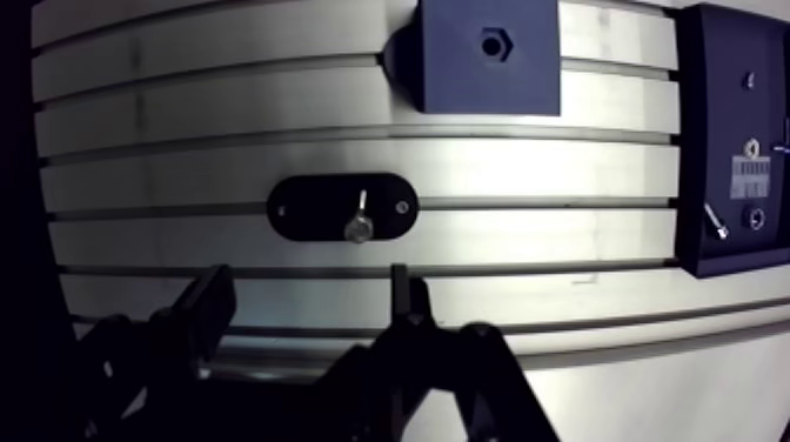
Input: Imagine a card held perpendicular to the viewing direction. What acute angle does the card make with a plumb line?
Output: 76°
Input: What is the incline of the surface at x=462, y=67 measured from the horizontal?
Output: 1°
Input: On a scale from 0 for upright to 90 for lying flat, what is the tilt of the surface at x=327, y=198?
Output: 72°
